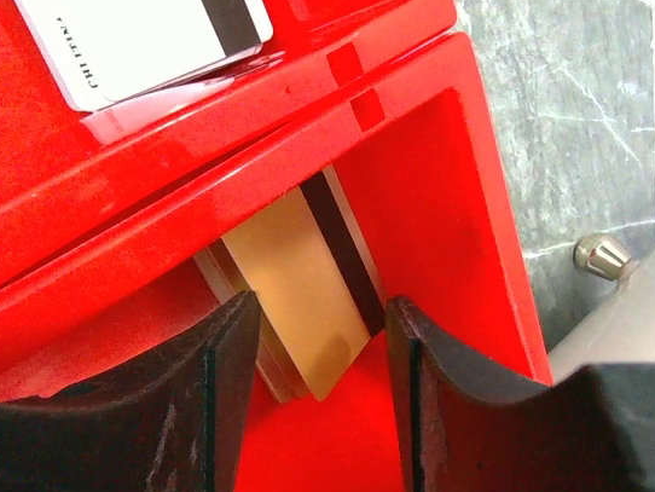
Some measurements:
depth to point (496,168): 12.2 cm.
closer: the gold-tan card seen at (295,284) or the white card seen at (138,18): The white card.
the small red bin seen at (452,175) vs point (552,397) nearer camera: Point (552,397).
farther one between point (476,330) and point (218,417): Point (476,330).
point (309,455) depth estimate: 17.6 cm.
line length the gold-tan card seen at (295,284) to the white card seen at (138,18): 9.4 cm.
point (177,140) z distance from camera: 8.0 cm.
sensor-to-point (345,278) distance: 18.2 cm.
